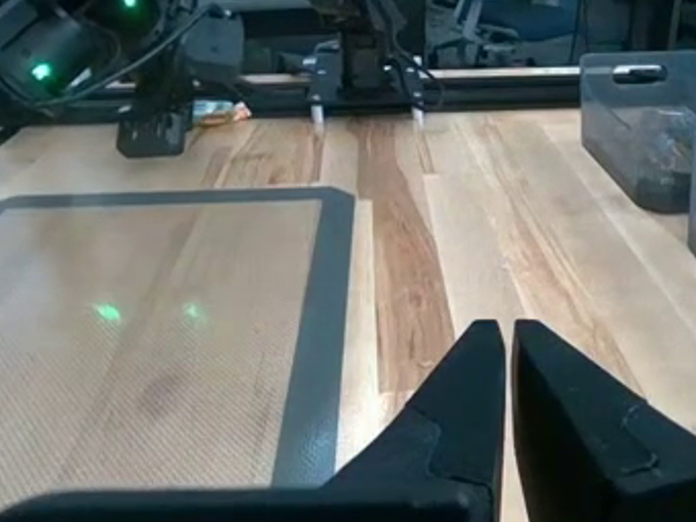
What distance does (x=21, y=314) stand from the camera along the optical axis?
0.430 metres

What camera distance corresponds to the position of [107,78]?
569mm

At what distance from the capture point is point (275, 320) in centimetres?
40.1

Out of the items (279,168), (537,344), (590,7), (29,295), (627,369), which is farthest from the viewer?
(590,7)

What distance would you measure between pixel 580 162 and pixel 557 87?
0.202m

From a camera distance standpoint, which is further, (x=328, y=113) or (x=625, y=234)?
(x=328, y=113)

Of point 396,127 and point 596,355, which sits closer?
point 596,355

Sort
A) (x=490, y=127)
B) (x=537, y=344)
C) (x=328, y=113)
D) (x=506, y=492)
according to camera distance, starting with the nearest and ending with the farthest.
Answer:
(x=537, y=344) → (x=506, y=492) → (x=490, y=127) → (x=328, y=113)

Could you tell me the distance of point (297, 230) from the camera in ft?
1.647

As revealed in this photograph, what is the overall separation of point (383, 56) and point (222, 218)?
0.293m

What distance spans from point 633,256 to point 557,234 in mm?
58

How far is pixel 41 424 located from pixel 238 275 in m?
0.149

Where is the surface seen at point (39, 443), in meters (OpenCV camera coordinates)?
(-0.139, 0.083, 0.330)

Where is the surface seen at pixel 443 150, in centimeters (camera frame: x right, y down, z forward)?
(9.3, -10.7, 63.2)

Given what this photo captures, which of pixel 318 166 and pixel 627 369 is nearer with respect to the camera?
pixel 627 369

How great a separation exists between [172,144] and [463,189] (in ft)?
0.928

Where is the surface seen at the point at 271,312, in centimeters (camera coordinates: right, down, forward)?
(-4.4, 3.0, 41.0)

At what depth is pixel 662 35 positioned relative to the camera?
8.382 feet

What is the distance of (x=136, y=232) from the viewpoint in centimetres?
51.6

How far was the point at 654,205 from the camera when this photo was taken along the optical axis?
1.619 feet

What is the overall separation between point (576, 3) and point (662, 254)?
2.751 m

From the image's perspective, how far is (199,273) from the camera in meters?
0.457

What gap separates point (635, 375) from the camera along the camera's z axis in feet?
1.093
